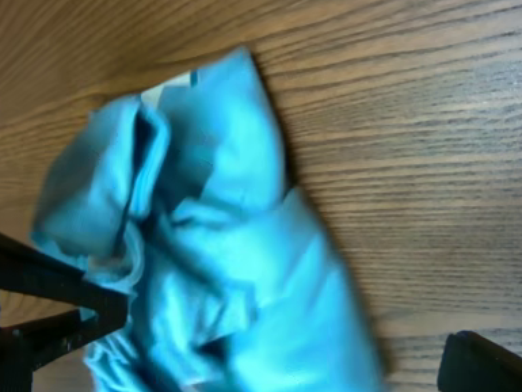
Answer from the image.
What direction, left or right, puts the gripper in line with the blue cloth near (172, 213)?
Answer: left
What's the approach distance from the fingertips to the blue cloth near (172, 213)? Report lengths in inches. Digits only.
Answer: 6
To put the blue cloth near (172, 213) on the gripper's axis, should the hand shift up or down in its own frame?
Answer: down
